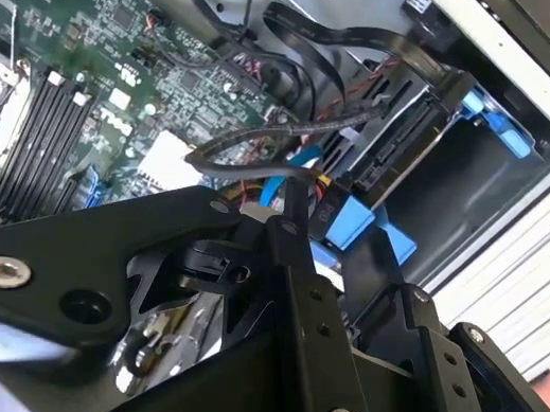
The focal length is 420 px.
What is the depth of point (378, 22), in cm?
22.4
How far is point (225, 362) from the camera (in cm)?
7.5
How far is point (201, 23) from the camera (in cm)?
30.5
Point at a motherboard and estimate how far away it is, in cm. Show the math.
Pixel: (113, 112)
Edge pixels: (24, 103), (279, 103)
Apparent size = 279 − 24 = 255 px
Real size ≈ 20.0 cm
Distance from the camera = focal length × real size ÷ apparent size = 420 × 20.0 ÷ 255 = 32.9 cm
